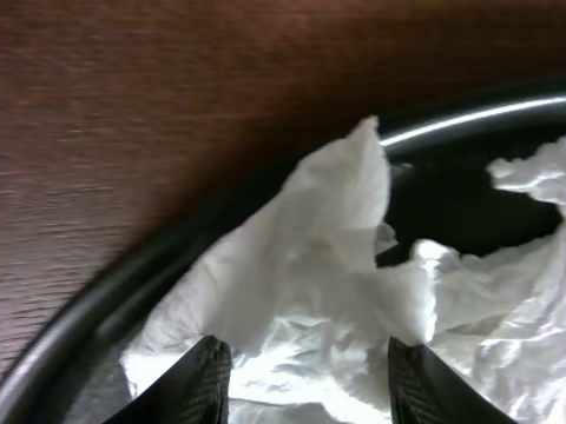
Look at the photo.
**Question:** Checking: how far is the point at column 0, row 116 from my camera right now?
**Answer:** 9.7 centimetres

**Question:** Does the point at column 63, row 404 fall at a range of less than 20 centimetres from the camera?
**Answer:** Yes

**Question:** What's the distance to the point at column 155, row 273 from the camera position?
**Answer:** 9.9 centimetres

**Question:** How far away from the viewer does the point at column 495, row 108 sit?
**Answer:** 7.9 centimetres

**Question:** What depth does the camera see the point at column 545, row 389 at?
**Answer:** 8.6 centimetres

**Question:** Is the point at column 185, row 210 out past 5 centimetres from the camera?
**Answer:** Yes

**Question:** How far back from the lens is the point at column 553, row 357?
**Answer:** 8.6 centimetres

**Question:** What is the Euclidean distance between the point at column 63, row 404 and the point at column 185, row 210?
**Answer:** 6.6 centimetres

